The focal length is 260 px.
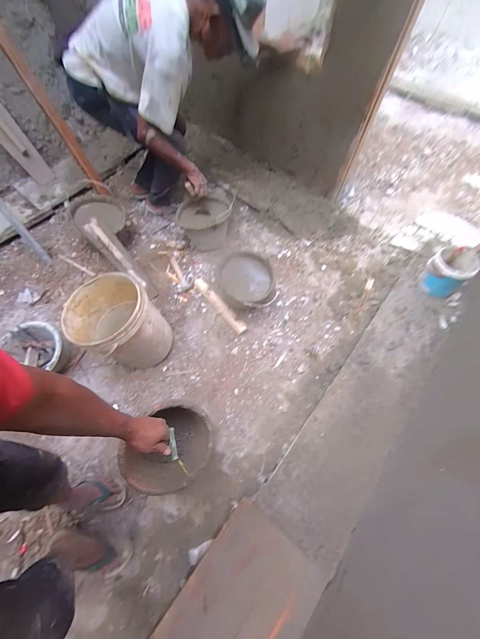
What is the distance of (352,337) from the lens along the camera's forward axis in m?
1.25

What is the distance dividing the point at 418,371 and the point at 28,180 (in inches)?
94.08

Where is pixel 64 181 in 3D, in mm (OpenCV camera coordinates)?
(-1092, -859, 1586)

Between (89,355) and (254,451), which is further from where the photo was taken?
(89,355)

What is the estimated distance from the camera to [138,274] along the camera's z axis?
54.26 inches

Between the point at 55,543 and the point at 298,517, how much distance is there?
77.5 cm

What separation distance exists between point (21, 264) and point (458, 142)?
10.080 feet

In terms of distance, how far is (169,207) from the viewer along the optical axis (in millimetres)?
1598

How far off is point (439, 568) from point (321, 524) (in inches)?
14.32

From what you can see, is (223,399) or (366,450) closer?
(366,450)

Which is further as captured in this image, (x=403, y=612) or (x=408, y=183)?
(x=408, y=183)

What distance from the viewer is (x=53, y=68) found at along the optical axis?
4.554ft

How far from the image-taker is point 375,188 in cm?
170.7

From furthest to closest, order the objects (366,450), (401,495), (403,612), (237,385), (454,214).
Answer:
(454,214)
(237,385)
(366,450)
(401,495)
(403,612)

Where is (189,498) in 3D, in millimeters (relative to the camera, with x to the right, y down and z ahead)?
(-197, 699, 997)

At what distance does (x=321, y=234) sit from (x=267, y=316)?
651 millimetres

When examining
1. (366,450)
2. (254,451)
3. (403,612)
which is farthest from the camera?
(254,451)

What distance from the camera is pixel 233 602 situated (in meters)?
0.79

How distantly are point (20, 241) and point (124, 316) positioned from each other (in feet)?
2.99

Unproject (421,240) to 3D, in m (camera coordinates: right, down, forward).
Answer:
(1.066, -0.463, 1.497)

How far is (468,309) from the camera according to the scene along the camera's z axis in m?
1.20

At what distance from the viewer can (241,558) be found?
81.8 cm

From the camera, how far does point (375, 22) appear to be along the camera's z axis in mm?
953
